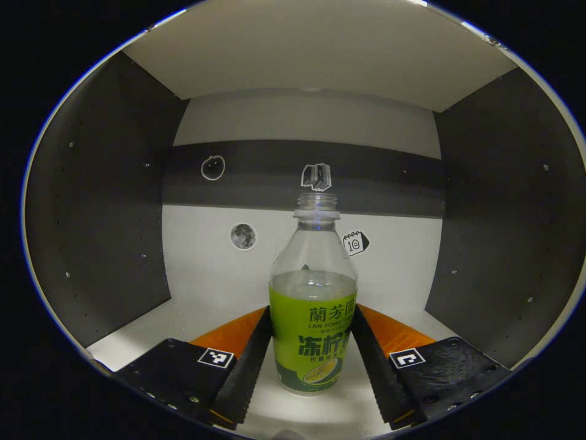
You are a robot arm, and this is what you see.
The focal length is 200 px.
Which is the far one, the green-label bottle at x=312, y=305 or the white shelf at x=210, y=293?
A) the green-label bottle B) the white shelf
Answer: B
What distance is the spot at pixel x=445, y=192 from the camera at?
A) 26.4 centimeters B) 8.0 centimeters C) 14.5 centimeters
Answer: A
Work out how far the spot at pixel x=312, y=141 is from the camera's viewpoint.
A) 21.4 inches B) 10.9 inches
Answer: B
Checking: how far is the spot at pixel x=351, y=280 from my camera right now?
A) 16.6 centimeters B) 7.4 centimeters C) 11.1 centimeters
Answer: C
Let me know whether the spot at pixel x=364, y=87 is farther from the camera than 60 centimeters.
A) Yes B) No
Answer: B
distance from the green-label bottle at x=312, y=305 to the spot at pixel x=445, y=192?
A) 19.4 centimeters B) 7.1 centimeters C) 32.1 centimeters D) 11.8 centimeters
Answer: C
